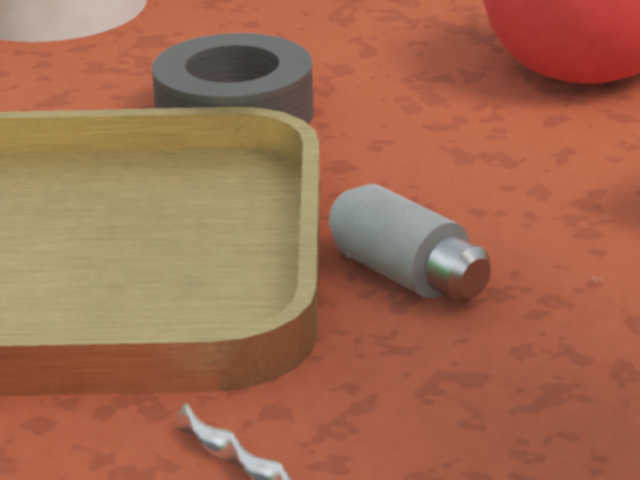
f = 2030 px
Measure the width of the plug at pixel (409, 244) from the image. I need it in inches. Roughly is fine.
roughly 1 in

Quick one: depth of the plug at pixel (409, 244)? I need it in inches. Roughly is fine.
It's 22 in away.

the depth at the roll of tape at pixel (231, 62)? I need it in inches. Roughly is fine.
Roughly 28 in.

